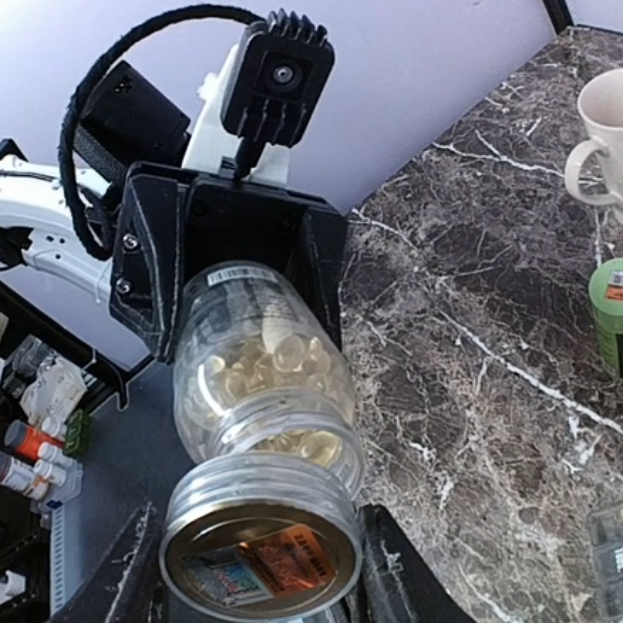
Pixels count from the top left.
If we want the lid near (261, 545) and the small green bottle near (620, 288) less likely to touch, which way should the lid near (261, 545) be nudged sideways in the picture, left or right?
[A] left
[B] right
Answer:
A
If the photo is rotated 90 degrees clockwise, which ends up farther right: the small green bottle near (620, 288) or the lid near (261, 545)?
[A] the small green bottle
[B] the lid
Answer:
A
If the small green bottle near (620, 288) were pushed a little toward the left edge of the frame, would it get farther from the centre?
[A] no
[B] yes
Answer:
A
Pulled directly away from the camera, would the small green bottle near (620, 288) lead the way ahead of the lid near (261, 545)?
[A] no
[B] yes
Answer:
B
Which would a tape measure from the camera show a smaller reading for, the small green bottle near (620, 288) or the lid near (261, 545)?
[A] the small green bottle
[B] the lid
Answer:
B
